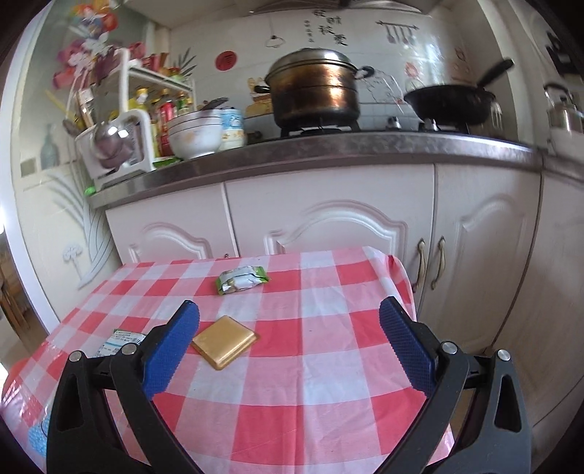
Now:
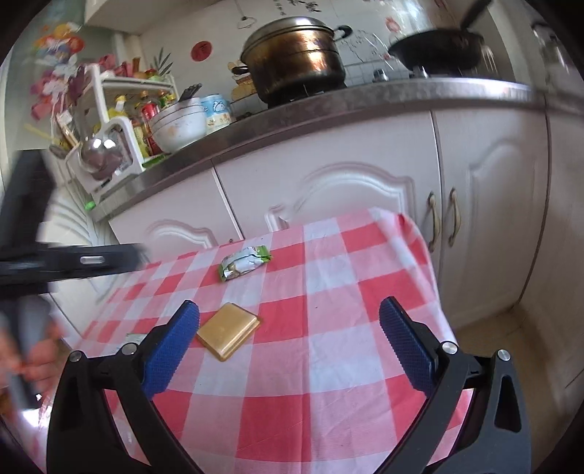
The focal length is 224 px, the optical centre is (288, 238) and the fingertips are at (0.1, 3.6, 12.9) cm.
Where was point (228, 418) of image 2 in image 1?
[222, 423]
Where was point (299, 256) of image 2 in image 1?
[295, 282]
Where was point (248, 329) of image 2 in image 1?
[245, 343]
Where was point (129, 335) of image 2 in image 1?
[118, 331]
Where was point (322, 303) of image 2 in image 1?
[316, 327]
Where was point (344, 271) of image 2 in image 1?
[337, 301]
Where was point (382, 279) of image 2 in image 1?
[371, 313]
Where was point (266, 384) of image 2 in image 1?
[262, 395]
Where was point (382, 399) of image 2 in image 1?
[368, 413]
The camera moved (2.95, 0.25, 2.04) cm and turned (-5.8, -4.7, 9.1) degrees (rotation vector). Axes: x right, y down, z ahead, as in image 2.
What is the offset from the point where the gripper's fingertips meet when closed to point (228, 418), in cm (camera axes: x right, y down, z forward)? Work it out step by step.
Same point in image 1: (222, 423)
Lens distortion: too large to triangulate
Depth by eye ≈ 13.0 cm
Right of the camera ≈ -4.8 cm
Down from the camera ≈ 14.4 cm
Offset = (right, down, depth) − fingertips = (-4.8, 14.4, 13.0) − (0.1, 3.6, 12.9) = (-4.9, 10.8, 0.1) cm
Would closing now pinch that exact spot? no
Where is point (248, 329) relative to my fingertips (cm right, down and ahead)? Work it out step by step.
Same point in image 1: (245, 343)
Lens distortion: small
Without the rotation = (245, 343) rotated by (5.8, 4.7, -9.1) degrees = (280, 319)
Shift in x = 280 − 248 = 32 px
Pixels from centre = 280 − 288 = -8 px
Depth = (focal length × move right − pixels from centre × move ahead) ÷ shift = (224 × 2.95 − (-8) × 2.04) ÷ 32 = (660.8 − (-16.32)) ÷ 32 = 677.12 ÷ 32 = 21.2 cm
Right of the camera ≈ -4.1 cm
Down from the camera ≈ 9.2 cm
Offset = (right, down, depth) − fingertips = (-4.1, 9.2, 21.2) − (0.1, 3.6, 12.9) = (-4.2, 5.6, 8.3) cm
Would closing now pinch that exact spot? no
